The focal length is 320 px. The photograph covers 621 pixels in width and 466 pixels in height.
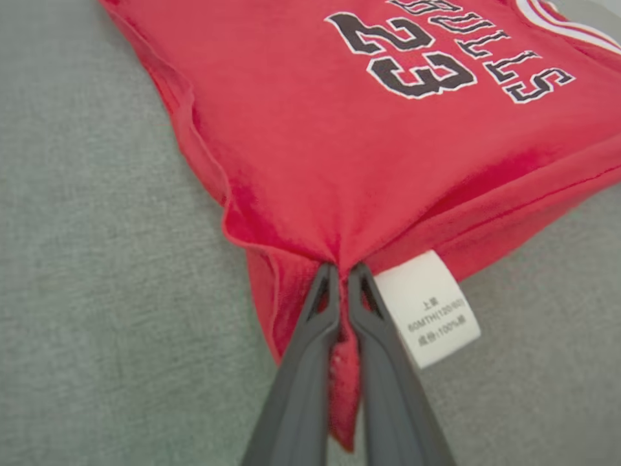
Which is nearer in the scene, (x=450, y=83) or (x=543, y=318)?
(x=543, y=318)

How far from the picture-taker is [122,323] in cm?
11.7

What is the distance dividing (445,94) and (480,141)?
43 millimetres

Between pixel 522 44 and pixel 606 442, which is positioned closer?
pixel 606 442

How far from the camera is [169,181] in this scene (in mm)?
144

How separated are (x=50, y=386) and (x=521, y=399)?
178 millimetres

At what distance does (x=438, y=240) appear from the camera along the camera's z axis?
12.4 cm

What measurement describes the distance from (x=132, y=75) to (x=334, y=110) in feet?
0.361

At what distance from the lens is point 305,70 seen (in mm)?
178

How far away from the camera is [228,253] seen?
13.2 cm

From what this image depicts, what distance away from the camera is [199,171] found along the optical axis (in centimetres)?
14.1

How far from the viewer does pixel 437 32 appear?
21.8 cm

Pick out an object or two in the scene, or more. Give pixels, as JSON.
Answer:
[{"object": "white label", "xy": [429, 310]}]

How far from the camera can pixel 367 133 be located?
0.155 meters

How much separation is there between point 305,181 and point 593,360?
6.34 inches

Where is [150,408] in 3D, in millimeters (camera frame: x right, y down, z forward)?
(-52, 57, 107)

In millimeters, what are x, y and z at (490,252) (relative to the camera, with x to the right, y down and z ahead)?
(81, 9, 139)

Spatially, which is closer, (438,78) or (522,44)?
(438,78)
